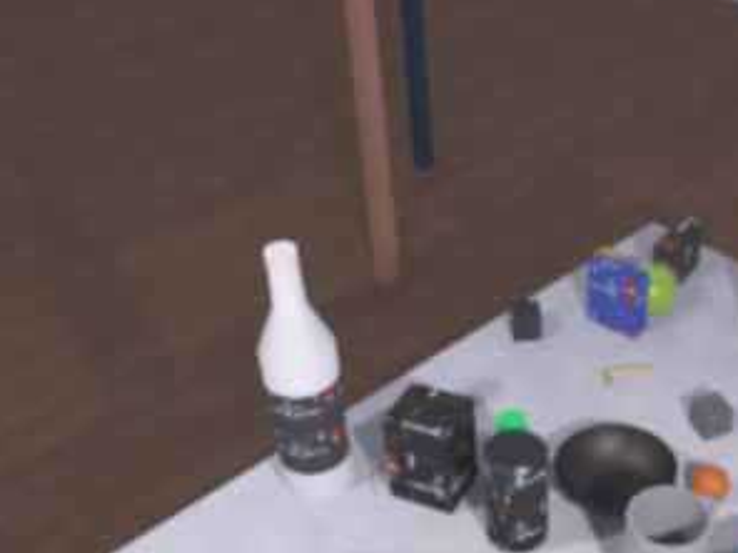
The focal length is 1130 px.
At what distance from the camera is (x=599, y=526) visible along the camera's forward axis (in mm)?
1165

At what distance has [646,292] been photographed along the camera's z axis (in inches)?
55.10

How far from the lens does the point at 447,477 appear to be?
3.845 feet

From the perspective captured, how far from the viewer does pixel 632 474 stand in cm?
121.8

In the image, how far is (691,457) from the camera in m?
1.235

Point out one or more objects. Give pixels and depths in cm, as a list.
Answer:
- bowl (612, 467): 123.1 cm
- bottle (302, 387): 115.4 cm
- cube (711, 417): 123.3 cm

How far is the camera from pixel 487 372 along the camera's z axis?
4.584 feet

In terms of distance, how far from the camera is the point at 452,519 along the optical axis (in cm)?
119.9

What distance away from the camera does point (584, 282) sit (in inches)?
60.50
